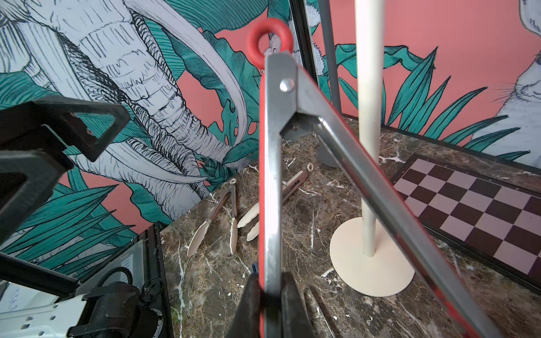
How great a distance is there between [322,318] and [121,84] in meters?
0.624

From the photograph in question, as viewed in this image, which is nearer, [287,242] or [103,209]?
[287,242]

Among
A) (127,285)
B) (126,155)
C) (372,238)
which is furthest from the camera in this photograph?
(126,155)

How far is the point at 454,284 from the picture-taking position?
73 millimetres

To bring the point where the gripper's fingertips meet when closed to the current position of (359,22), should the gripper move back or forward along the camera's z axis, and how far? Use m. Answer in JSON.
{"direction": "forward", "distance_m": 0.040}

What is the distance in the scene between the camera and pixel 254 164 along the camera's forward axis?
2.175 feet

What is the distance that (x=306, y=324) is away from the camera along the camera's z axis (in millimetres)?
62

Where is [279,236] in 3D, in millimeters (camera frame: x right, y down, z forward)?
(5, 25, 81)

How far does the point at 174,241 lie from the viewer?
0.558m

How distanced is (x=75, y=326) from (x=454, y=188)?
67.5cm

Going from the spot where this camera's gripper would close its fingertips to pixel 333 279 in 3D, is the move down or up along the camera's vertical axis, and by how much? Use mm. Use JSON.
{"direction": "down", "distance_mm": 132}

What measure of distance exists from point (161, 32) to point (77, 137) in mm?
375

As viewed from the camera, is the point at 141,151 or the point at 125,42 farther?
the point at 141,151

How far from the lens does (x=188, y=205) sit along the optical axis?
684mm

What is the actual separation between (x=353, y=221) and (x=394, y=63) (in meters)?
0.385

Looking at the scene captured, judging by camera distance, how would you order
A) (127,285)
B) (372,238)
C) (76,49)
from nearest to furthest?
(372,238) → (127,285) → (76,49)

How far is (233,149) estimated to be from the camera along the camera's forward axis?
67.8 centimetres

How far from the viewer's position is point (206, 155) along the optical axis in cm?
63.4

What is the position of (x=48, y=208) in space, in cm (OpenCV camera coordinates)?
(-55.6, 8.0, 47.8)

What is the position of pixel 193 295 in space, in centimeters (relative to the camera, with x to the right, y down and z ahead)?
(-16.9, 25.5, 42.7)

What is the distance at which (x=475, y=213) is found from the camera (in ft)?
1.026

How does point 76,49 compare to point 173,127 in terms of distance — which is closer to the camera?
point 76,49

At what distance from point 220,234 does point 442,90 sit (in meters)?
0.620

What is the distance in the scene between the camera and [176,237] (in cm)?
56.6

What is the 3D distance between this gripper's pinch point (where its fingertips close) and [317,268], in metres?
0.317

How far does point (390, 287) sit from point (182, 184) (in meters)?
0.603

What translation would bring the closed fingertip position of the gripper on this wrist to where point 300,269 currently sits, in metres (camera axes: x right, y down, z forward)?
(0.064, 0.129, 0.286)
